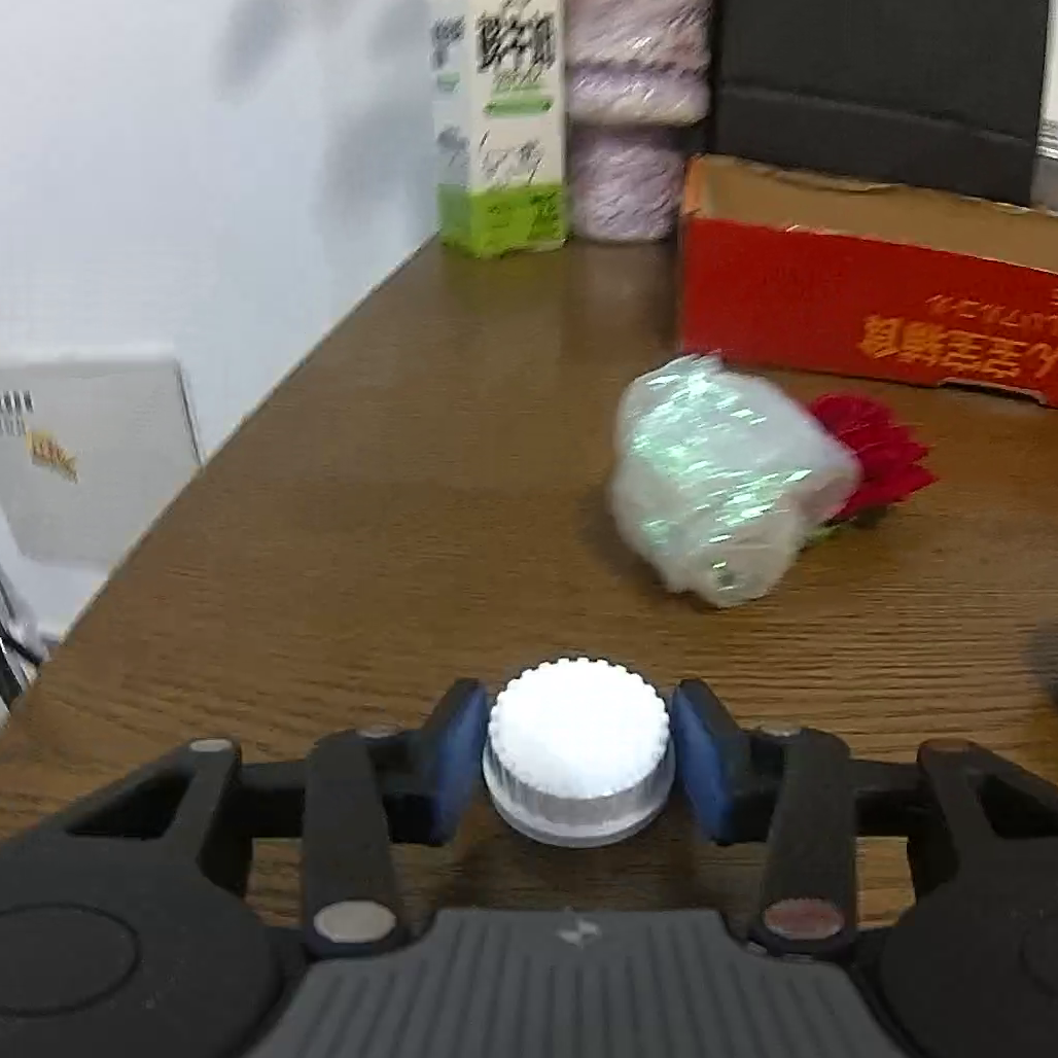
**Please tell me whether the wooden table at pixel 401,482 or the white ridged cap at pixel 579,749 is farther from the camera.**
wooden table

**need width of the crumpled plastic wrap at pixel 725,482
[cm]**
6.3

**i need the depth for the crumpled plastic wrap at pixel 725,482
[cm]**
19.3

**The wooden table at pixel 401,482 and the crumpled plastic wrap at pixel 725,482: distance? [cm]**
12.8

